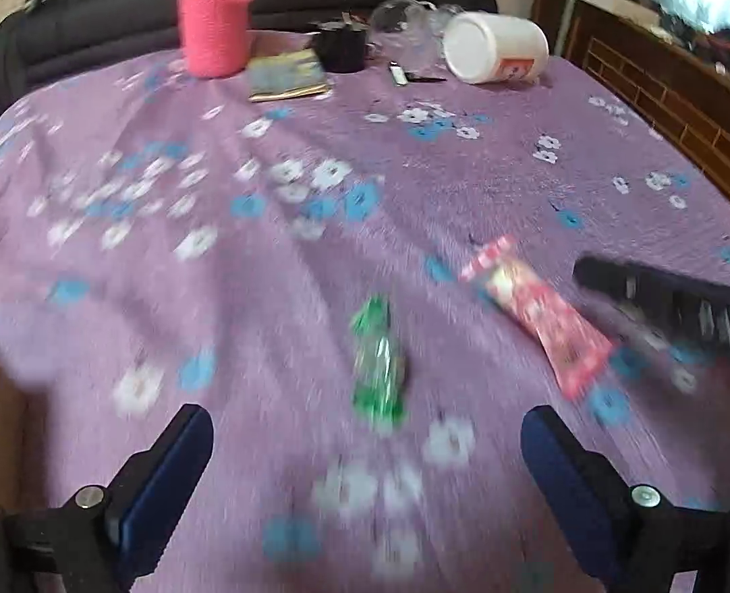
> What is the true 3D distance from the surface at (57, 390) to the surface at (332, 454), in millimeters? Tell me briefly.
Somewhere around 147 mm.
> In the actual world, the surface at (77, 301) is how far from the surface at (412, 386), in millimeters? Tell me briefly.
Approximately 194 mm.
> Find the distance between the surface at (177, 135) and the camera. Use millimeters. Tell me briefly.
326 mm.
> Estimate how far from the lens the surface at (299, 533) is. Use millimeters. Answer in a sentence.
It's about 145 mm away.
